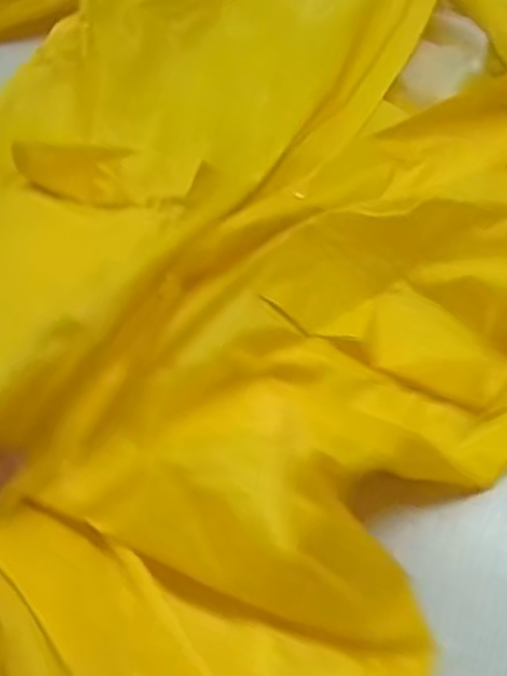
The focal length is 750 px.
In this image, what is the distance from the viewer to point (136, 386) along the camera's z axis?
1.692ft

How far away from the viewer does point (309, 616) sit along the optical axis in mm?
453

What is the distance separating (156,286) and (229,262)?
0.056 metres

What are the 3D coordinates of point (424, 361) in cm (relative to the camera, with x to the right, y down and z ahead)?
(12.5, 1.6, 53.9)

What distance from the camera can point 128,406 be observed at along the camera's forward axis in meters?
0.510

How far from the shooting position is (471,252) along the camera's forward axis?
53.3cm

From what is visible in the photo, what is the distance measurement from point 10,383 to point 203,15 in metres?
0.425

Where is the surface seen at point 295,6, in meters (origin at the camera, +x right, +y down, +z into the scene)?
(0.043, -0.333, 0.725)

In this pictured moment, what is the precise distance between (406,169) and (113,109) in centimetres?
28.0

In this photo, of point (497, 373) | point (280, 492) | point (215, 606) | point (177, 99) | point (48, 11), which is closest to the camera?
point (280, 492)

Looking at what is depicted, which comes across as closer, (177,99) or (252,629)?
(252,629)

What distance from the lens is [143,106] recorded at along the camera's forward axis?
2.201 feet

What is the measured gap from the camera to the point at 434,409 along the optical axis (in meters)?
0.531

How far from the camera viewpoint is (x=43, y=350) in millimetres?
500

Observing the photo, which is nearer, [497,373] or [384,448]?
[384,448]

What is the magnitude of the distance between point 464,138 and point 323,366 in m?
0.215

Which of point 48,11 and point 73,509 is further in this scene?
point 48,11

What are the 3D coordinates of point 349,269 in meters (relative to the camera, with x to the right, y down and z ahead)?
(0.072, -0.051, 0.552)

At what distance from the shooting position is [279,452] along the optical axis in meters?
0.437

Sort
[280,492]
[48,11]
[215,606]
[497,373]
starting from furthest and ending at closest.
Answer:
1. [48,11]
2. [497,373]
3. [215,606]
4. [280,492]

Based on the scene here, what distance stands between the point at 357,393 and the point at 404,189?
16.0 centimetres

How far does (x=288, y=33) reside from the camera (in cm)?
71.1

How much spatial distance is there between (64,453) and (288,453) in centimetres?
16.3
